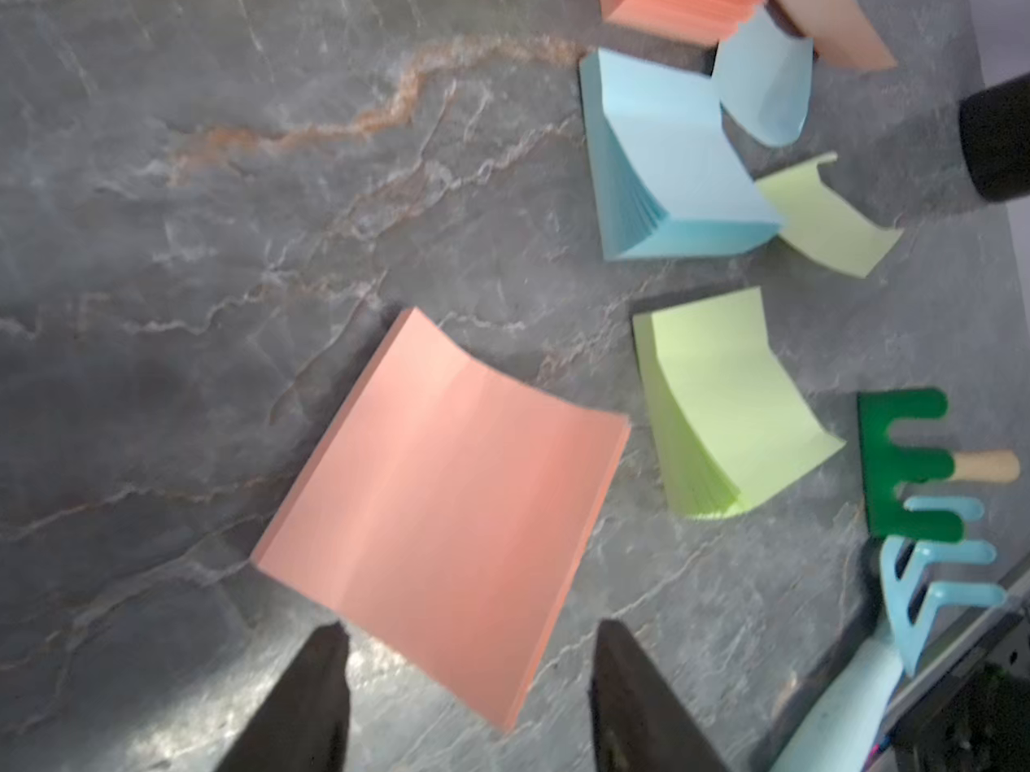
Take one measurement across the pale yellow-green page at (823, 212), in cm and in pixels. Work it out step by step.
True span ≈ 6.3 cm
Opposite edges: (786, 169), (872, 270)
Span in pixels = √((872 - 786)² + (270 - 169)²) = 133 px
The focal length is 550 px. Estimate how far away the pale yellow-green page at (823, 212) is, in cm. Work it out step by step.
Depth = focal length · true span / span in pixels = 550 · 6.3 / 133 = 26.1 cm
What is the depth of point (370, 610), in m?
0.14
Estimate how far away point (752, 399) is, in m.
0.22
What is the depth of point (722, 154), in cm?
23.3
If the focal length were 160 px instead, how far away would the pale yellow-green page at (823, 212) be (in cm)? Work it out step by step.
Depth = focal length · true span / span in pixels = 160 · 6.3 / 133 = 7.6 cm
